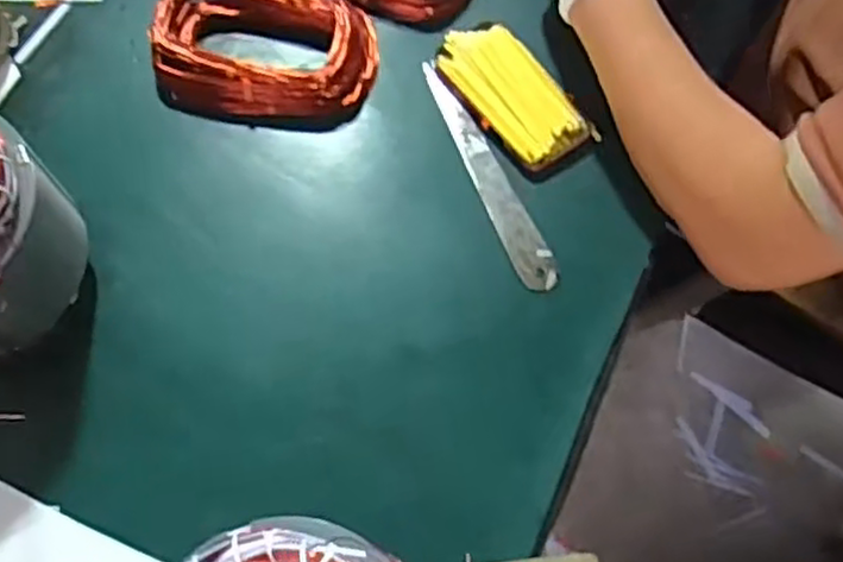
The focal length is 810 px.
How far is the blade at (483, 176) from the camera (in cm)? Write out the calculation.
Endpoints: (429, 61), (545, 293)
Actual size ≈ 21.6 cm
Size in the image = √((545 − 429)² + (293 − 61)²) = 259 px
Distance from the camera = focal length × actual size ÷ size in the image = 810 × 21.6 ÷ 259 = 67.6 cm
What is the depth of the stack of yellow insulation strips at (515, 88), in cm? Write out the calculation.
Endpoints: (451, 30), (559, 160)
Actual size ≈ 14.5 cm
Size in the image = √((559 − 451)² + (160 − 30)²) = 169 px
Distance from the camera = focal length × actual size ÷ size in the image = 810 × 14.5 ÷ 169 = 69.5 cm
